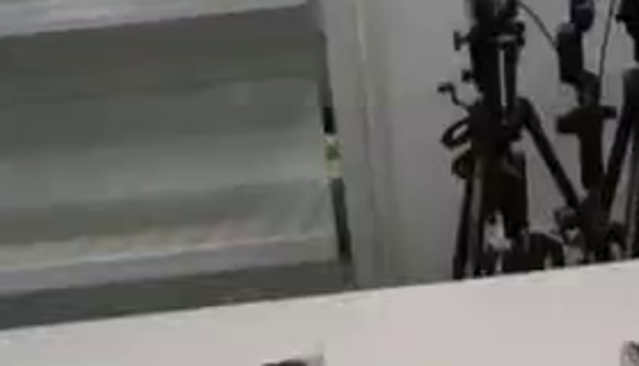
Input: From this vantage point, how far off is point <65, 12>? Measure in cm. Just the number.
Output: 111.5
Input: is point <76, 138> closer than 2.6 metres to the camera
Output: Yes.
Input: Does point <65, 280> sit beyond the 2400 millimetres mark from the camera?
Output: No.
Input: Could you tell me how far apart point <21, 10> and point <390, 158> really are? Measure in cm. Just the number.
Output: 75.7
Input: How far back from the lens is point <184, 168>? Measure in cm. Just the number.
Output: 152.8
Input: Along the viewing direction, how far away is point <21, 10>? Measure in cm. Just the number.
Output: 111.9
